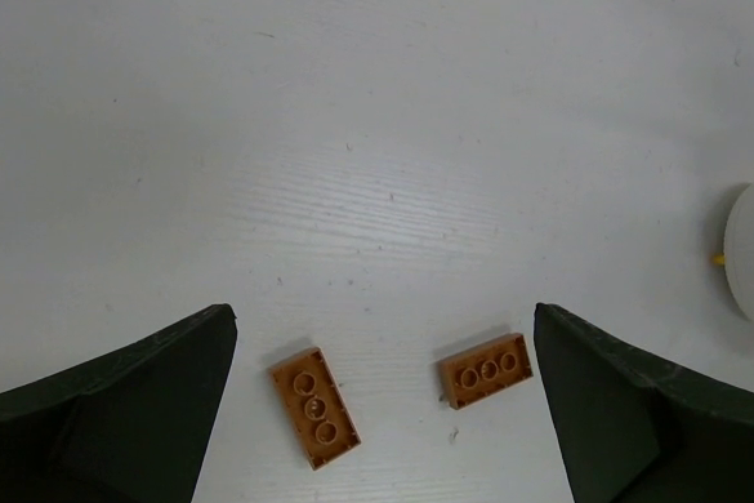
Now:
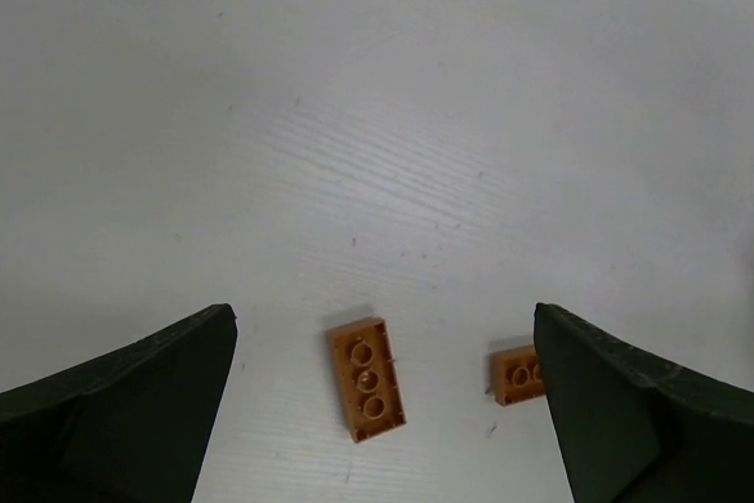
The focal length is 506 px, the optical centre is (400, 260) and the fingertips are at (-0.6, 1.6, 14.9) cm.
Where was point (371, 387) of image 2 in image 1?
[320, 414]
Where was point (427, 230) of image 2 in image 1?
[349, 257]
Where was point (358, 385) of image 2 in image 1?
[307, 414]
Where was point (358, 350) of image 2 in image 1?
[300, 380]
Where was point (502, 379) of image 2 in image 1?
[451, 384]
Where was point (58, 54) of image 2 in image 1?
out of view
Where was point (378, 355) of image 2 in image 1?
[320, 382]
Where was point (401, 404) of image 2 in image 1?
[352, 425]
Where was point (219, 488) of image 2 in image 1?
out of view
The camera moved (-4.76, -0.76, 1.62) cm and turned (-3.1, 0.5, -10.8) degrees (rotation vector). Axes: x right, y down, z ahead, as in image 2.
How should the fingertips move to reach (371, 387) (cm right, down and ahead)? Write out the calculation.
Match in image 1: (320, 414)
Lens distortion: small
With the camera's turn undone = (320, 414) rotated by (3.1, -0.5, 10.8) degrees = (292, 367)
Shift in x = 292 − 371 = -79 px
Pixels from centre = 292 − 400 = -108 px
Depth = (focal length × move right − pixels from centre × move ahead) ÷ shift = (506 × (-4.76) − (-108) × 1.62) ÷ (-79) = (-2408.56 − (-174.96)) ÷ (-79) = -2233.6 ÷ (-79) = 28.3 cm
Right of the camera = (x − centre x) × depth ÷ focal length = (371 − 400) × 28.3 ÷ 506 = -1.6 cm
Down from the camera = (y − centre y) × depth ÷ focal length = (387 − 260) × 28.3 ÷ 506 = 7.1 cm
Offset = (right, down, depth) − fingertips = (-1.6, 7.1, 28.3) − (-0.6, 1.6, 14.9) = (-1.0, 5.5, 13.4) cm
Would closing now pinch that exact spot? no
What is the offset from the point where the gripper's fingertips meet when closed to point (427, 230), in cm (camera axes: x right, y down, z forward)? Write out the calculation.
Match in image 1: (349, 257)
Lens distortion: small
With the camera's turn undone = (349, 257) rotated by (3.1, -0.5, 10.8) degrees = (348, 220)
Shift in x = 348 − 427 = -79 px
Pixels from centre = 348 − 400 = -52 px
Depth = (focal length × move right − pixels from centre × move ahead) ÷ shift = (506 × (-4.76) − (-52) × 1.62) ÷ (-79) = (-2408.56 − (-84.24)) ÷ (-79) = -2324.32 ÷ (-79) = 29.4 cm
Right of the camera = (x − centre x) × depth ÷ focal length = (427 − 400) × 29.4 ÷ 506 = 1.6 cm
Down from the camera = (y − centre y) × depth ÷ focal length = (230 − 260) × 29.4 ÷ 506 = -1.7 cm
Offset = (right, down, depth) − fingertips = (1.6, -1.7, 29.4) − (-0.6, 1.6, 14.9) = (2.2, -3.3, 14.5) cm
Would closing now pinch that exact spot? no
